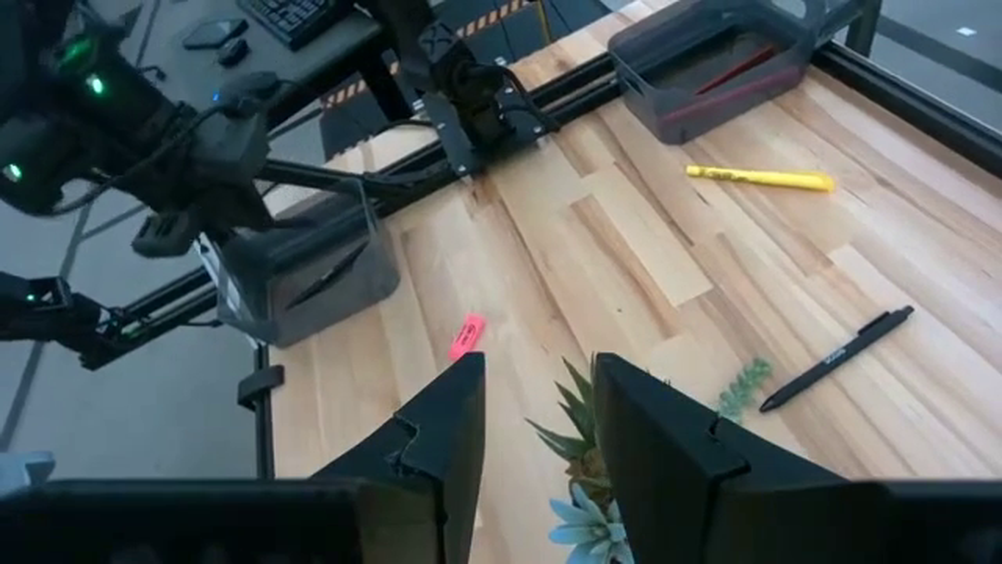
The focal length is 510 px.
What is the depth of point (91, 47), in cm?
36.0
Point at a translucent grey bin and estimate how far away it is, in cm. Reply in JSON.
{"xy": [262, 281], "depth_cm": 65.0}
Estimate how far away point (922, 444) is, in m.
0.35
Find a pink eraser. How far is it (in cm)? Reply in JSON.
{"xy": [472, 331], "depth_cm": 52.8}
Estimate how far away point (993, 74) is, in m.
1.50
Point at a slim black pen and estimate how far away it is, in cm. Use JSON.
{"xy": [882, 326], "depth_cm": 39.9}
